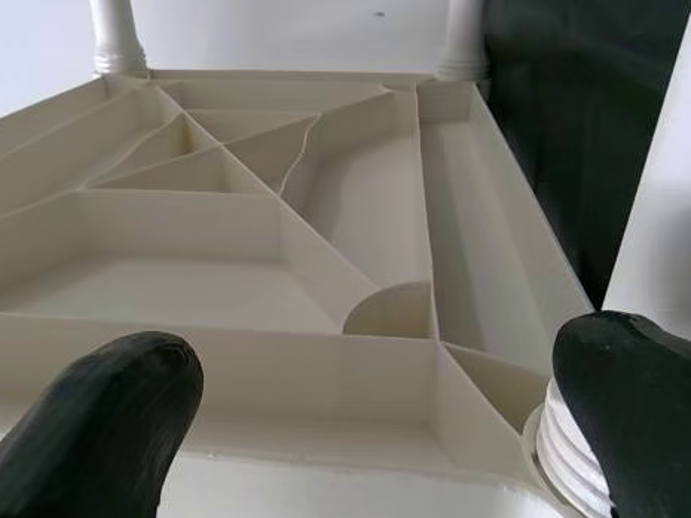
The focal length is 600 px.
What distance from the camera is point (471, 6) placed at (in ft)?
1.842

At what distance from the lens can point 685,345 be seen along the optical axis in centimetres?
8.1

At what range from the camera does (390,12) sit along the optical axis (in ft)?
1.906

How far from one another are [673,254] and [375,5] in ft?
1.742

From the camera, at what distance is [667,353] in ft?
0.261

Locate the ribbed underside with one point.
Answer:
(222, 221)

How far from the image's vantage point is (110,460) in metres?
0.068

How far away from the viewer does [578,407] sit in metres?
0.091

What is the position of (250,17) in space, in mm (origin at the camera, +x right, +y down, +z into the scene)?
(-95, -240, 602)

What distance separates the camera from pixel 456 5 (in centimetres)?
56.4

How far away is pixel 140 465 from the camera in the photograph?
7.5cm

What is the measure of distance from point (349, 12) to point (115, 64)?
0.228 meters

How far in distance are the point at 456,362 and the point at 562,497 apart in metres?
0.038

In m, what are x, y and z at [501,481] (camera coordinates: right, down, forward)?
(0.033, 0.047, 0.126)
